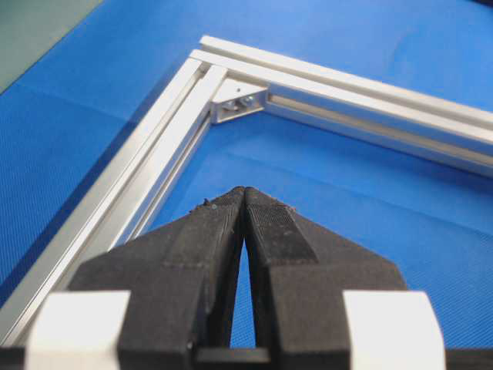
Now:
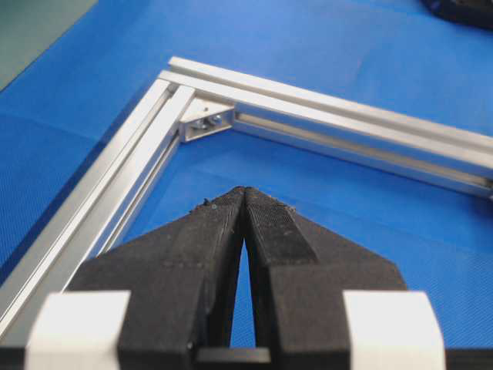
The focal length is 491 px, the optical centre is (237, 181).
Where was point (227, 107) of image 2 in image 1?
[260, 88]
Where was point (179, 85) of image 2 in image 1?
[210, 64]
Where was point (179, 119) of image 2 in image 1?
[210, 99]
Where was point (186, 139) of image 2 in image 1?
[218, 120]
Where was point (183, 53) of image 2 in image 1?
[214, 31]
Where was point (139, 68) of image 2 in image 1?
[169, 47]
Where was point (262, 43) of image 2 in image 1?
[295, 22]
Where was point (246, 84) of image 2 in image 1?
[280, 64]
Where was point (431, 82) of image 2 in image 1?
[471, 65]
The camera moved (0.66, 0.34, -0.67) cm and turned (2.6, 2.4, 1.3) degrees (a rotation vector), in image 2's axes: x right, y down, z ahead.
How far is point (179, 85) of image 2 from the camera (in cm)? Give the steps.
Same point in image 1: (210, 64)
Lens distortion: small
With the camera's turn undone = (210, 64) rotated by (-2.6, -2.4, -1.3) degrees = (187, 88)
Disparity in x = 187 - 179 = 8 px, too small to triangulate
Depth ≈ 33.7 cm
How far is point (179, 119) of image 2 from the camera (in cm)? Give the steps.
Same point in image 1: (210, 99)
Lens distortion: small
With the camera's turn undone = (210, 99) rotated by (-2.6, -2.4, -1.3) degrees = (188, 122)
Disparity in x = 188 - 179 = 9 px, too small to triangulate
Depth ≈ 32.0 cm
